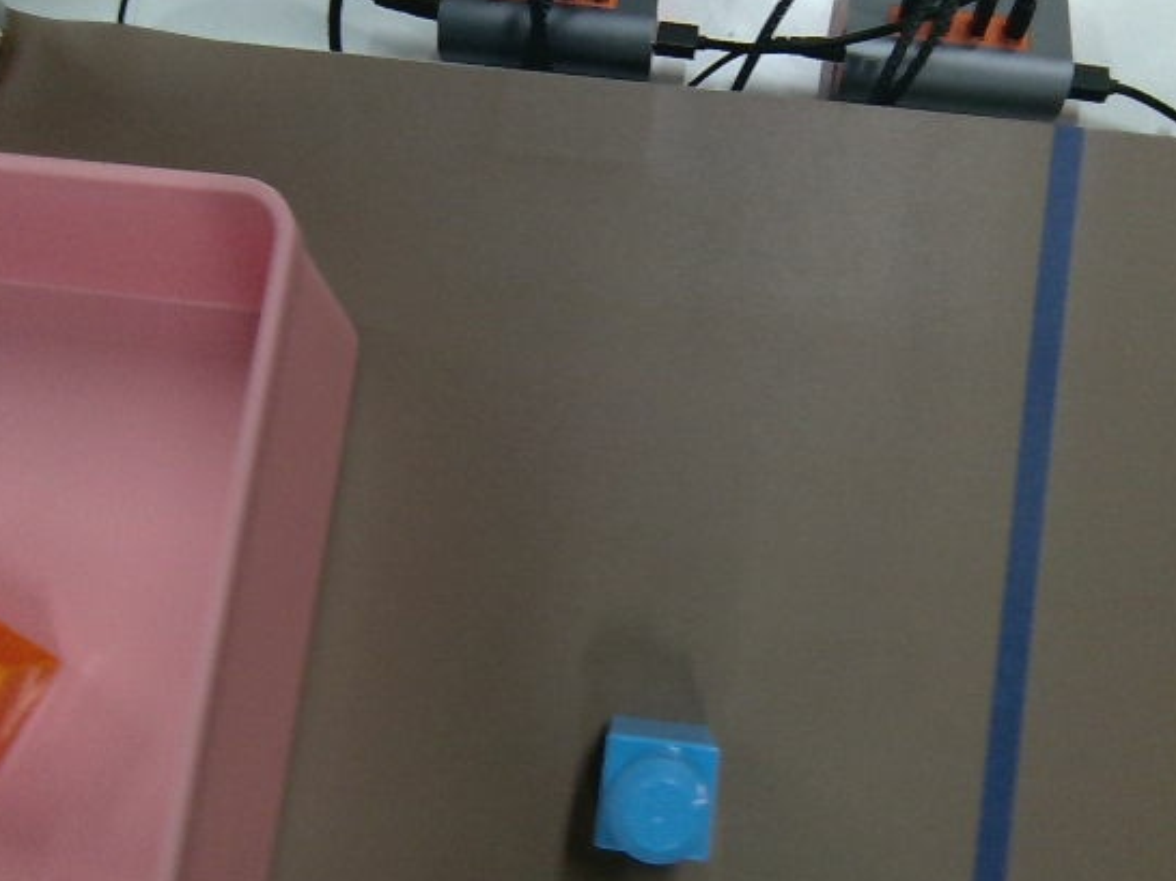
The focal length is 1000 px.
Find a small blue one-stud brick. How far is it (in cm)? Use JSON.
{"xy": [660, 780], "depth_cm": 26.1}
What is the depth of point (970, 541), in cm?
31.9
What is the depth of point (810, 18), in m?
0.46
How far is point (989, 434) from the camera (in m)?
0.32
